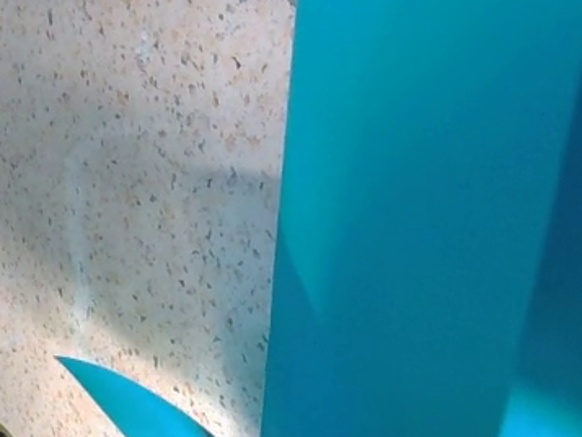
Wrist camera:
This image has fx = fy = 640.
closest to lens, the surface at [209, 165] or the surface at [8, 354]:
The surface at [209, 165]
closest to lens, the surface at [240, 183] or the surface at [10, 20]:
The surface at [240, 183]
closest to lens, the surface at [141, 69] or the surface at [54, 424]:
The surface at [141, 69]
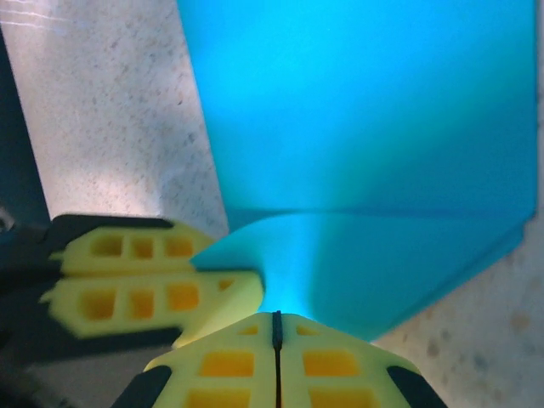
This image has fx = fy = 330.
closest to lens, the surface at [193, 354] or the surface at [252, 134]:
The surface at [193, 354]
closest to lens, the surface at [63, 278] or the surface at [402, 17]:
The surface at [402, 17]
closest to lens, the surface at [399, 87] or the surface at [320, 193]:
The surface at [399, 87]
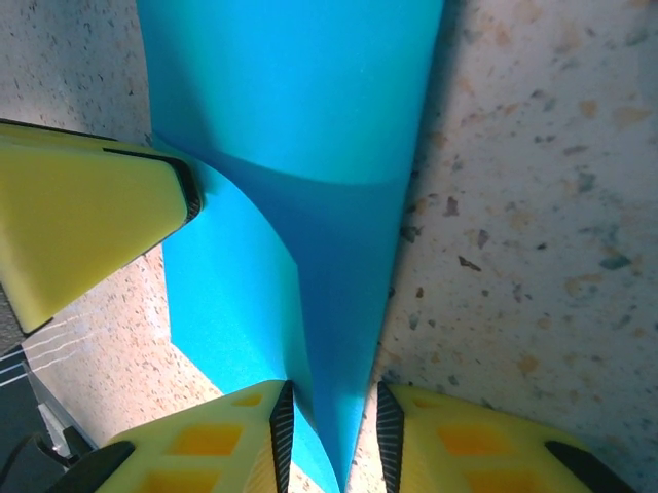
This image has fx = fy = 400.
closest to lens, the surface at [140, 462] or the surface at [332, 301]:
The surface at [140, 462]
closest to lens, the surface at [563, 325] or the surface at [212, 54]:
The surface at [563, 325]
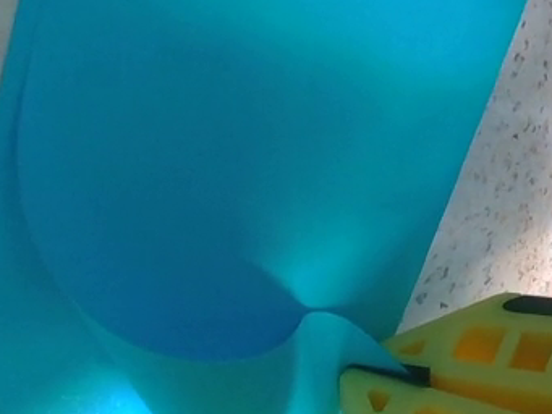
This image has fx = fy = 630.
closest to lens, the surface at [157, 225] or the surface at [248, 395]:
The surface at [157, 225]
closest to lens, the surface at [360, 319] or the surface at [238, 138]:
The surface at [238, 138]
